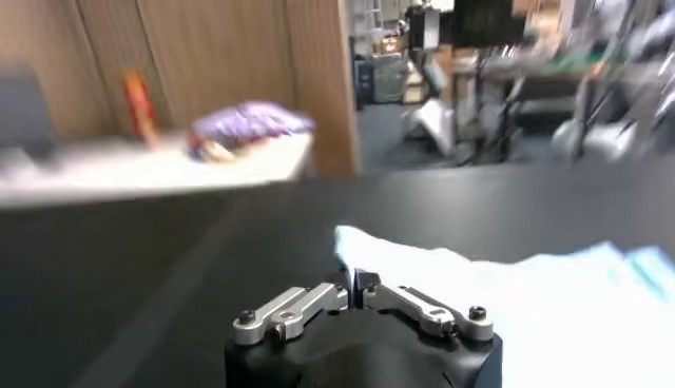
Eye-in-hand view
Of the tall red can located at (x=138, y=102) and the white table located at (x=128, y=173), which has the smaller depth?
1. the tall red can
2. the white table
2. the white table
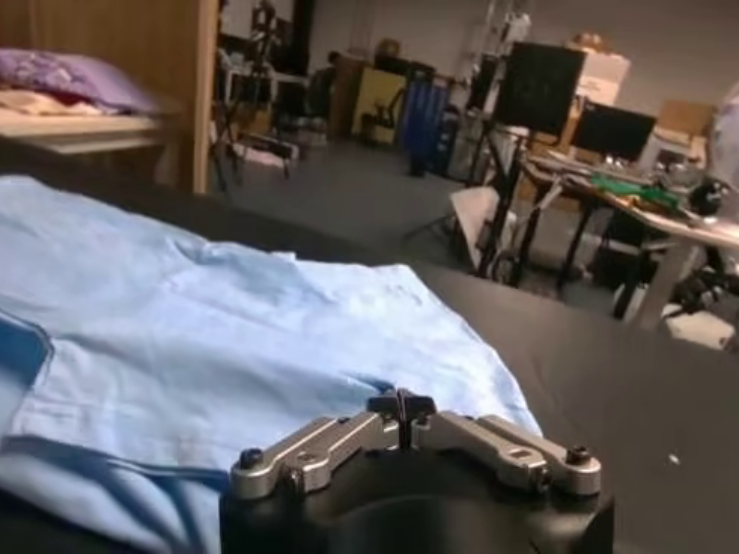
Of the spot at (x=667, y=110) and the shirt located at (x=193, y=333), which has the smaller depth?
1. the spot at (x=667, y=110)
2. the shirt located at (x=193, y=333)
2. the shirt located at (x=193, y=333)
